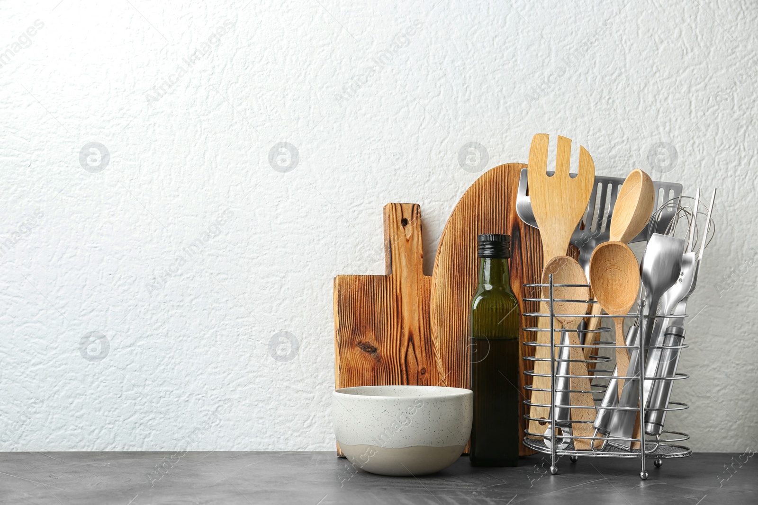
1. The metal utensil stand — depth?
87.4cm
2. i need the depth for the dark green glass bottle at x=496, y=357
90.9cm
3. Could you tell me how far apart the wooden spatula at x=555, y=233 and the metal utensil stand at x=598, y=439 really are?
22.4cm
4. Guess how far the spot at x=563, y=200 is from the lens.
94.5cm
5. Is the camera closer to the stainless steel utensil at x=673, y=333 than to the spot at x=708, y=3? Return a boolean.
true
